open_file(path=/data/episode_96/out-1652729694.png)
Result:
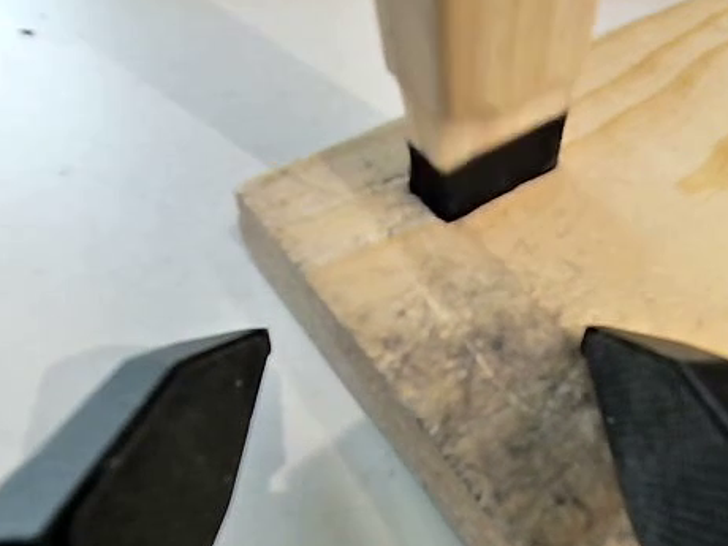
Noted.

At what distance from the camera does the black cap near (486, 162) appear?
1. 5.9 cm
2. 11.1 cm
2.
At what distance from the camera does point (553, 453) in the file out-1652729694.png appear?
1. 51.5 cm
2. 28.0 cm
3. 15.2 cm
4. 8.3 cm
4.
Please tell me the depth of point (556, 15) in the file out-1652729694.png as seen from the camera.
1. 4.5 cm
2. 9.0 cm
2.
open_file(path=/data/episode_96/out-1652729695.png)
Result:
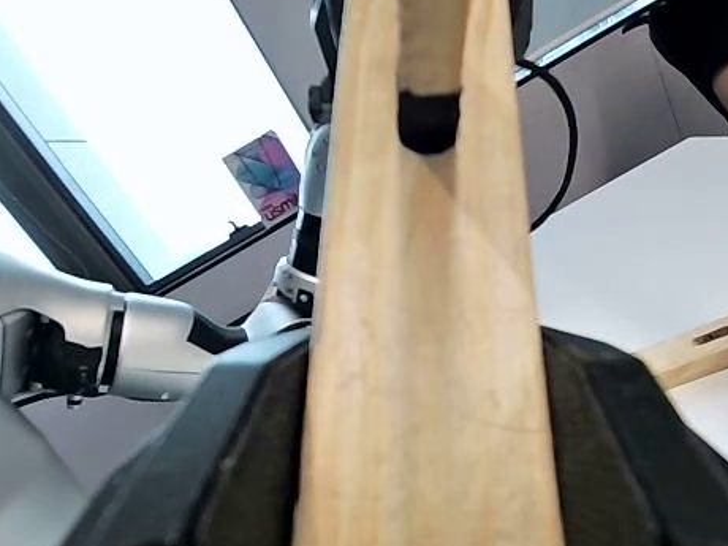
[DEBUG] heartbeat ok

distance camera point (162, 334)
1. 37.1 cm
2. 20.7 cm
1.
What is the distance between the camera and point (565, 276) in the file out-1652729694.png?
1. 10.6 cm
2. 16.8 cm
1.
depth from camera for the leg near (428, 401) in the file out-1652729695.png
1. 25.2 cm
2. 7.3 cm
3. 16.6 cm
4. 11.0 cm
2.
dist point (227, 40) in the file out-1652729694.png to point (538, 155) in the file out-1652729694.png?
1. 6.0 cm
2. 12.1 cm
2.
